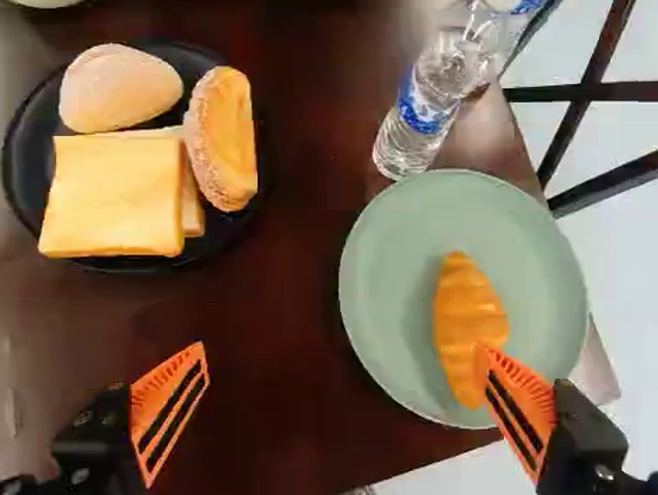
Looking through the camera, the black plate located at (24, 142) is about 13.3 inches away.
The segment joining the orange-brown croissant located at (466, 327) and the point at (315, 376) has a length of 5.7 inches.
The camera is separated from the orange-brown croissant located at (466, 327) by 11.4 inches.
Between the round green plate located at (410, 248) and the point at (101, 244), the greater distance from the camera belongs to the round green plate located at (410, 248).
